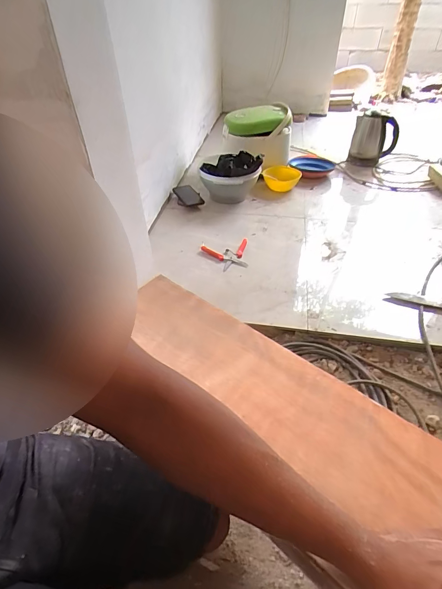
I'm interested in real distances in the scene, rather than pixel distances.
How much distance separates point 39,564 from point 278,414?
31.7cm

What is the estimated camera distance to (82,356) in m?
0.30

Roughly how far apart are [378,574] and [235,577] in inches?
14.59

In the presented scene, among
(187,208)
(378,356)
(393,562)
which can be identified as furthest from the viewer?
(187,208)

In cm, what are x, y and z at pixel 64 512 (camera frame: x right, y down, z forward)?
(-18.8, 26.2, 41.6)

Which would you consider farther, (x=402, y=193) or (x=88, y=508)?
(x=402, y=193)

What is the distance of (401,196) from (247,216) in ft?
2.38

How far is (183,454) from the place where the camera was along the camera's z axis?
289mm

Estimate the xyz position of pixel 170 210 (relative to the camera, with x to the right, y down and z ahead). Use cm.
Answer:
(-20.7, -34.4, 142.3)

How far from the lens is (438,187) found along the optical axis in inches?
60.56

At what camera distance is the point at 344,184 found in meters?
1.62

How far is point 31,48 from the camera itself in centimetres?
43.1

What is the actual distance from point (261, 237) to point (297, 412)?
915 millimetres

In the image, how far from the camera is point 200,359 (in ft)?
1.75

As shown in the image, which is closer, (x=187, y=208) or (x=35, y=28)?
(x=35, y=28)

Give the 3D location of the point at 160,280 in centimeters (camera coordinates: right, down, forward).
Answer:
(-11.7, -2.7, 66.4)

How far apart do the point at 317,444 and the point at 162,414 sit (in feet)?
0.73

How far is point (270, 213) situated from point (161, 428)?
1230 millimetres

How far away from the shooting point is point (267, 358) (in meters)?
0.52

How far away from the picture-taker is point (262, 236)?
4.246 feet

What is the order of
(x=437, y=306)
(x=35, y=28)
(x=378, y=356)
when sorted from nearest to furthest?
1. (x=35, y=28)
2. (x=378, y=356)
3. (x=437, y=306)

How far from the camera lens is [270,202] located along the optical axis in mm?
1455
